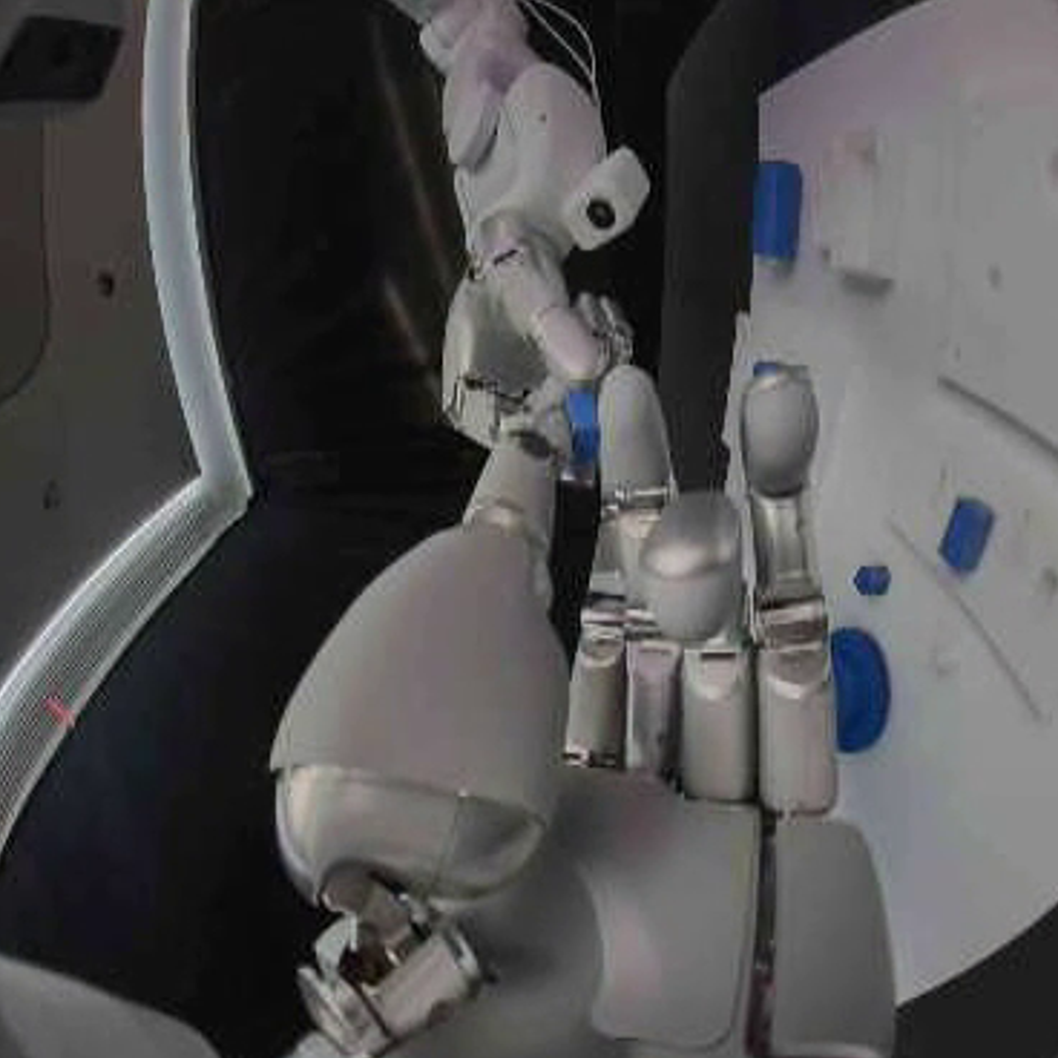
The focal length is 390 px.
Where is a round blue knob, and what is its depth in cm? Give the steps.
Pixel: (858, 688)
Opposite edges: (857, 626), (866, 750)
Size in the image = √((866 − 857)² + (750 − 626)²) = 124 px
Real size ≈ 5.8 cm
Depth = focal length × real size / size in the image = 390 × 5.8 / 124 = 18.2 cm
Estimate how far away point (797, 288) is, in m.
0.23
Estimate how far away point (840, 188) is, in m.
0.15
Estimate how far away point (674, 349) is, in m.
0.56
